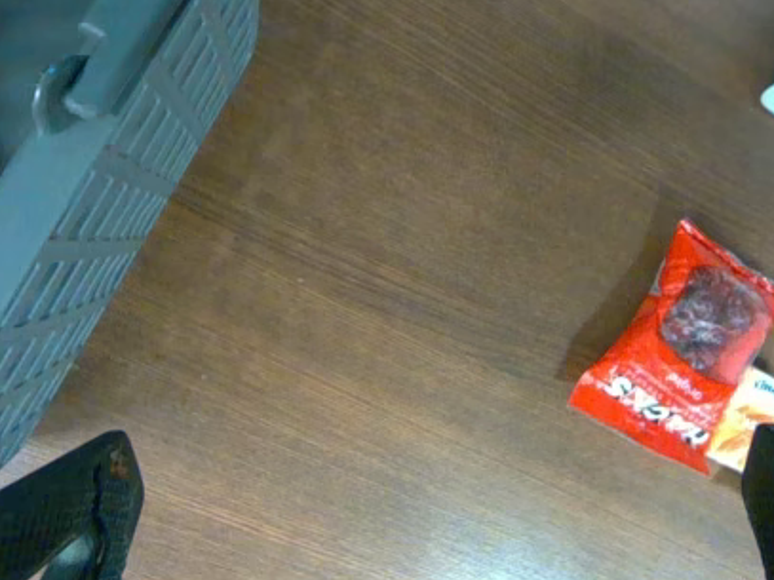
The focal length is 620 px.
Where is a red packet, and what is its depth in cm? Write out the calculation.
Pixel: (658, 386)
Endpoints: (635, 440), (735, 256)
Size in pixels = √((735 − 635)² + (440 − 256)²) = 209 px
True size ≈ 15.9 cm
Distance = focal length × true size ÷ size in pixels = 620 × 15.9 ÷ 209 = 47.2 cm
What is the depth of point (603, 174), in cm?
48.0
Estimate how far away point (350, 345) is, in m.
0.44
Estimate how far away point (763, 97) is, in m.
0.50
